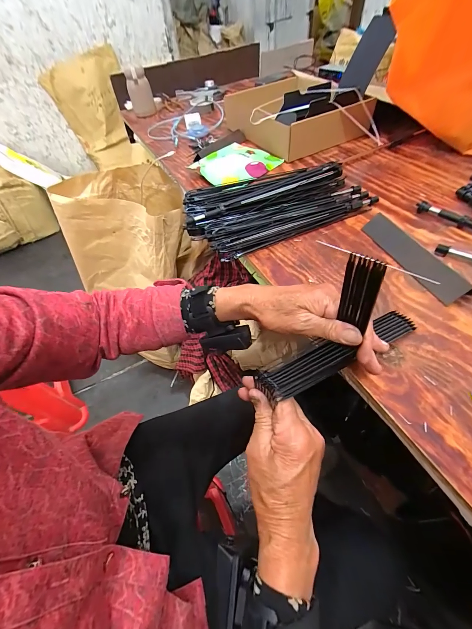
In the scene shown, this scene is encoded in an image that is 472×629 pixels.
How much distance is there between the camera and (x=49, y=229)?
2.124 meters

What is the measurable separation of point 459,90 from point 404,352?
0.633 meters

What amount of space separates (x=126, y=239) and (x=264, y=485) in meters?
0.768

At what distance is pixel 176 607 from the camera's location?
28.9cm

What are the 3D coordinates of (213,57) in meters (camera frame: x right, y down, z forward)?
(-0.105, -1.189, 1.253)

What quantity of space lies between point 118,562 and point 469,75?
3.197 ft

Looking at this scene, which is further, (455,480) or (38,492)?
(455,480)

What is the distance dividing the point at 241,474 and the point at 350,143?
3.561 ft

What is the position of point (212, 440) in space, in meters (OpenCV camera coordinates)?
(-0.042, 0.224, 0.480)

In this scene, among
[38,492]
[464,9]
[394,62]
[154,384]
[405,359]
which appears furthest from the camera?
[154,384]

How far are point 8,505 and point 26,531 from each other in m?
0.027

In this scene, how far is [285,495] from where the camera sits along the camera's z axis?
0.734ft

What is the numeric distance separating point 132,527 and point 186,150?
898mm

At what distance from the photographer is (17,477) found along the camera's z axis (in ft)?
0.696

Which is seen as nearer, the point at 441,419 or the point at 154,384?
the point at 441,419

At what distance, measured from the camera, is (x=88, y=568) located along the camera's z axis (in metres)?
0.209

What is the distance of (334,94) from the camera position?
720 mm

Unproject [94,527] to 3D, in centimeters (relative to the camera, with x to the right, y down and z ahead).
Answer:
(-13.0, 19.6, 24.8)

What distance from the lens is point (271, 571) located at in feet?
0.681

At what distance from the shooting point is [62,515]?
0.767 ft

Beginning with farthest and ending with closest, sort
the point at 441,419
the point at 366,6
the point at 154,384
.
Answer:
the point at 366,6
the point at 154,384
the point at 441,419

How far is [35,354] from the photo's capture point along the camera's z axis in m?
0.257

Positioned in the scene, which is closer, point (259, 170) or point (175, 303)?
point (175, 303)
